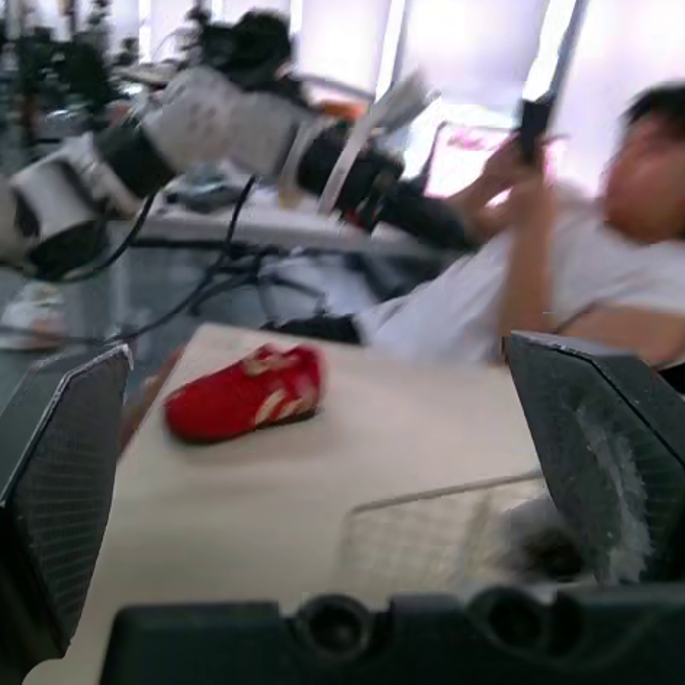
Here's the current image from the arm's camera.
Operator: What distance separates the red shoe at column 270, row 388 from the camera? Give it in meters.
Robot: 0.522 meters
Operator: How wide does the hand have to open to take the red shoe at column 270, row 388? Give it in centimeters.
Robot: 6.7 centimeters
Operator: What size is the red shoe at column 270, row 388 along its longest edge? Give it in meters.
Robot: 0.157 meters
